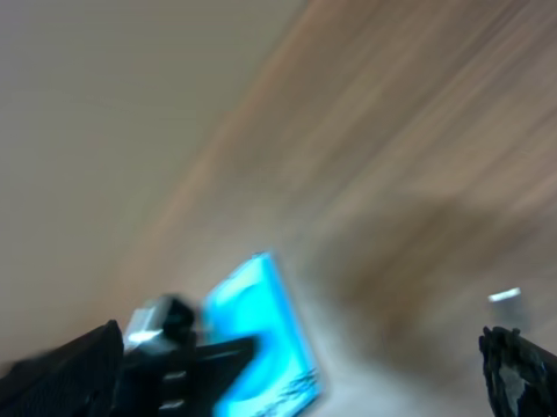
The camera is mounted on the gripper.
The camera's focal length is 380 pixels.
The camera sees the surface at (71, 190) at a depth of 55 centimetres.
The direct distance between the surface at (505, 211) and the surface at (537, 155) works out to 6 centimetres.
The camera is separated from the surface at (69, 44) by 40 centimetres.
The surface at (108, 254) sits 69 centimetres from the camera.
From the viewpoint of this photo, the surface at (224, 197) is 56 centimetres away.
The surface at (487, 183) is at a depth of 36 centimetres.
The straight-line distance between the surface at (108, 254) and the surface at (69, 44) is 39 centimetres.
